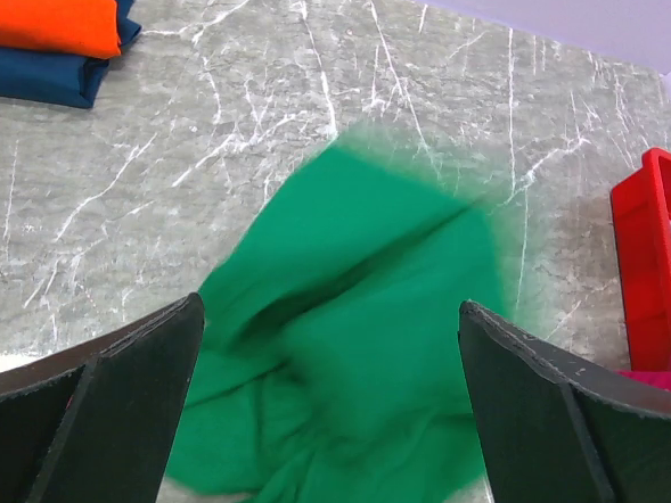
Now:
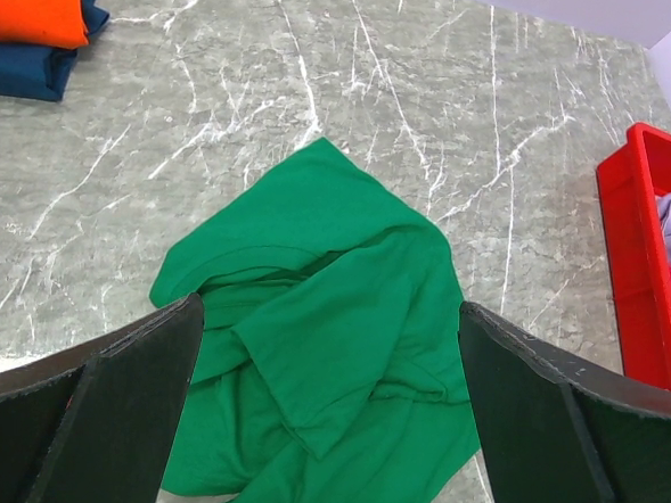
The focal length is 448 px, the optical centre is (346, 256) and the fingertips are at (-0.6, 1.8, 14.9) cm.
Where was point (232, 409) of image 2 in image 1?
[253, 414]
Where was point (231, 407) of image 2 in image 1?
[252, 413]
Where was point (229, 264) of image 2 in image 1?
[249, 272]
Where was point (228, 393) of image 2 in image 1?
[249, 399]
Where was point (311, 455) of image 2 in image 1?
[325, 462]
